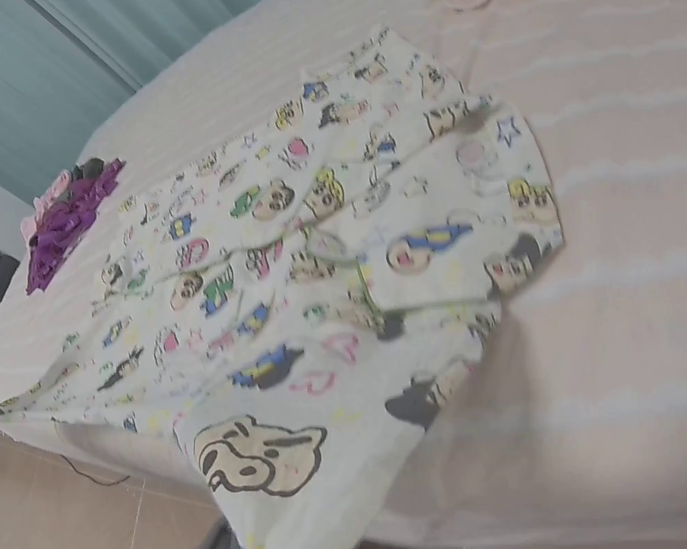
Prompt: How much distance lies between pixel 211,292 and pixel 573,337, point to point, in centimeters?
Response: Roughly 30.5 centimeters in a straight line.

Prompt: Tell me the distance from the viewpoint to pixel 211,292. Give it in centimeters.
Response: Pixel 211,292 sits about 34.1 centimeters away.

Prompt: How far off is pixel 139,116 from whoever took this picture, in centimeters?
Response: About 104.5 centimeters.

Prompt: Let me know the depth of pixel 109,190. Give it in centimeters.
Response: Maybe 74.0 centimeters.

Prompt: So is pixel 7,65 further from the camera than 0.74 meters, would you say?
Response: yes

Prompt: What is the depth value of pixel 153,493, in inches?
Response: I'd say 28.4 inches.

